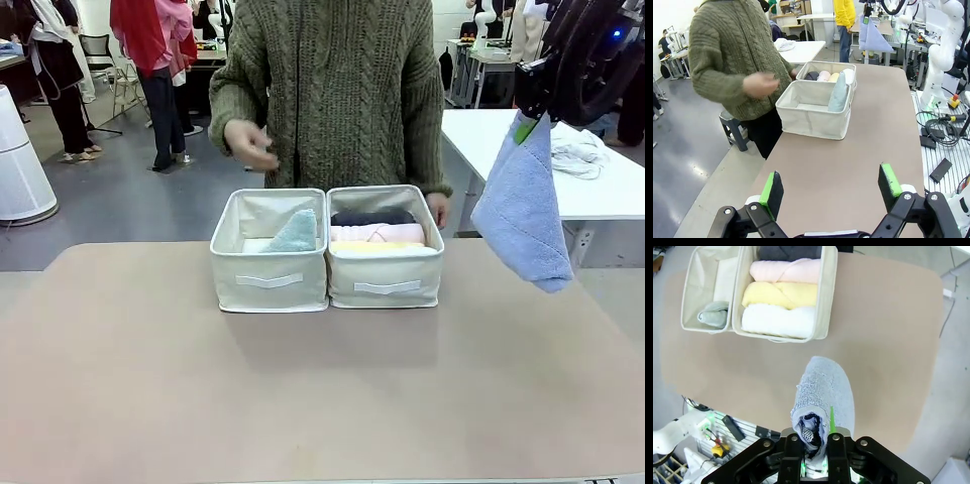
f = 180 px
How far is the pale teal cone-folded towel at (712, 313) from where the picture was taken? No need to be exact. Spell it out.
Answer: three hundred seventy-eight millimetres
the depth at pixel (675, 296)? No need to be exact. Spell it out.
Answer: six hundred nine millimetres
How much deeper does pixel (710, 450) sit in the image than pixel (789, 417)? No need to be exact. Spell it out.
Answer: three hundred fifty-one millimetres
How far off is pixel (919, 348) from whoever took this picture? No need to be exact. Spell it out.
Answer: four hundred thirty-nine millimetres
